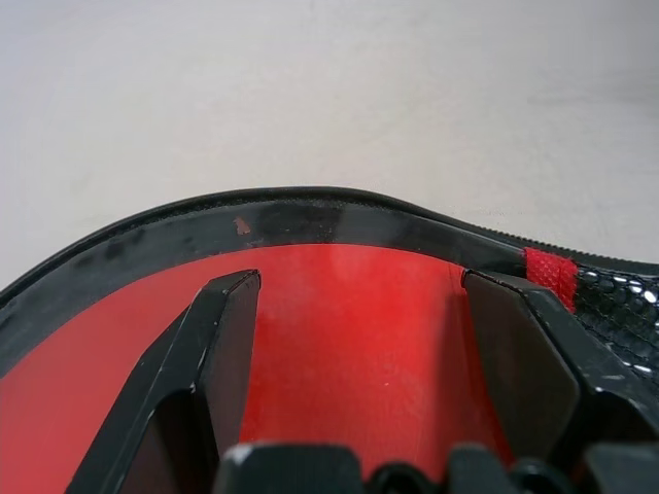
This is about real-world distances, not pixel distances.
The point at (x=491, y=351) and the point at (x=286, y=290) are 5.6 centimeters apart.
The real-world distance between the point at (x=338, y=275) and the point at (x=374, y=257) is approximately 1.2 centimeters.
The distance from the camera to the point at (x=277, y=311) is 11.1 centimeters.
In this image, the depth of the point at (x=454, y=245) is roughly 11.3 centimeters.
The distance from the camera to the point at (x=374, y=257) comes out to 11.8 centimeters.
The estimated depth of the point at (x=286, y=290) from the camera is 11.5 centimeters.
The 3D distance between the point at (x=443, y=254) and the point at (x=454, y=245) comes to 0.4 centimeters.
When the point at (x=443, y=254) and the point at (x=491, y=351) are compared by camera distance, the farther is the point at (x=443, y=254).
